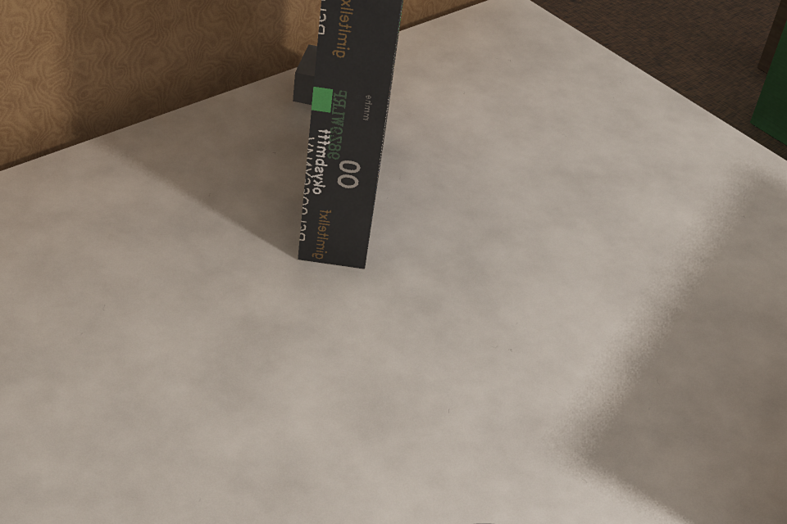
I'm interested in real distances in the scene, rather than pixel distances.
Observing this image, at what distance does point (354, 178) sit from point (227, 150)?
192 millimetres

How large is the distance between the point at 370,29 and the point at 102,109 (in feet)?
1.121

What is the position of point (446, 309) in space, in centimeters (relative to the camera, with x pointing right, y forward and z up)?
(4.0, 97.4, -3.6)

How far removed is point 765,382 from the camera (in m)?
0.954

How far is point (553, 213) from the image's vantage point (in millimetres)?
1081

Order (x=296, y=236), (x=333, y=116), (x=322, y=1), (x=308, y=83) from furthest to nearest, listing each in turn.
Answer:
1. (x=308, y=83)
2. (x=296, y=236)
3. (x=333, y=116)
4. (x=322, y=1)

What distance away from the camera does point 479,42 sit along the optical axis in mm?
1279

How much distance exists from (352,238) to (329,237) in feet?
0.058

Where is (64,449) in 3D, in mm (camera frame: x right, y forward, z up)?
(-212, 829, -121)

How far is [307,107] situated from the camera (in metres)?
1.156

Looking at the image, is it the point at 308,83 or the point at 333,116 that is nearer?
the point at 333,116

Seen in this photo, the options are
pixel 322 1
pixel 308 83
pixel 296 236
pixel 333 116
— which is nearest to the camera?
pixel 322 1

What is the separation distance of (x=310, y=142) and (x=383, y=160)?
0.632 feet

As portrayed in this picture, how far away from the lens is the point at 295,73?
1142 millimetres

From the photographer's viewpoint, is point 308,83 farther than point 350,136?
Yes

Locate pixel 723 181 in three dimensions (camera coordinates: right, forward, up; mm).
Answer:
(294, 1145, 72)

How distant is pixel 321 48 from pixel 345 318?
0.204 metres

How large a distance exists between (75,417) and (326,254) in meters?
0.238

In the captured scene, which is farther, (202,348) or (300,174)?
(300,174)

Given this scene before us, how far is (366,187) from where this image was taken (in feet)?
3.103

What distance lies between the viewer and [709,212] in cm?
110.8

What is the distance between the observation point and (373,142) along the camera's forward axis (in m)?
0.919

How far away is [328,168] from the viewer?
0.937 metres
